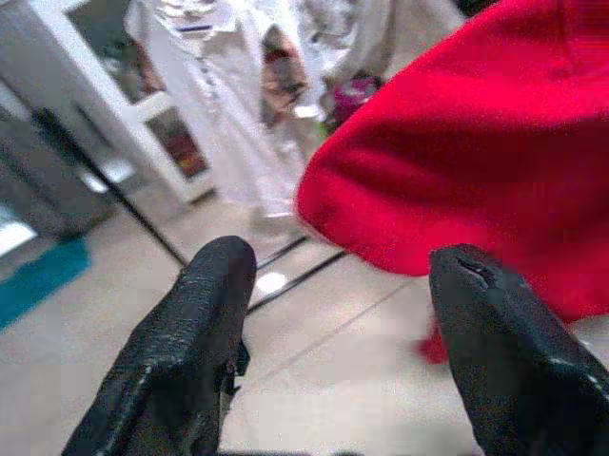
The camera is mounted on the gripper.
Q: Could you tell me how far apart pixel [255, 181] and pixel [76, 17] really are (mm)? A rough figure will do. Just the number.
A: 687
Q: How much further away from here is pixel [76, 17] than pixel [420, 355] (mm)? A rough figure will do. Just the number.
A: 163
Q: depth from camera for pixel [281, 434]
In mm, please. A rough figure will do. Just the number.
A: 841
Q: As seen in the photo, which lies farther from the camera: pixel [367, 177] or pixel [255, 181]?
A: pixel [255, 181]
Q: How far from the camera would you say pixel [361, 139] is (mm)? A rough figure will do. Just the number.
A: 157
